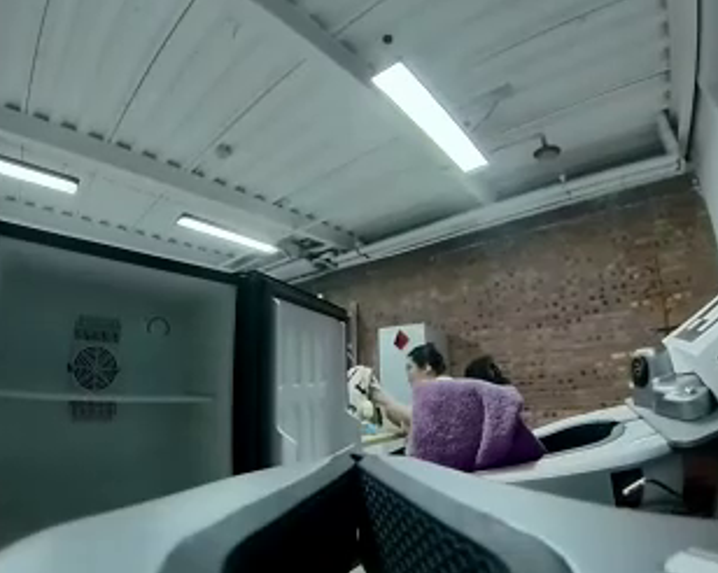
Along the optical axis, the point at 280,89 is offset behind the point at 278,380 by 1.470 m.
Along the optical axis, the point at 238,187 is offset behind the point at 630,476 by 3.137 m.
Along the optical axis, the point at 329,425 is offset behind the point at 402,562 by 0.708 m.
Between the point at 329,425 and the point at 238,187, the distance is 2.997 m.
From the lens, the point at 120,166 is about 2.485 m away.
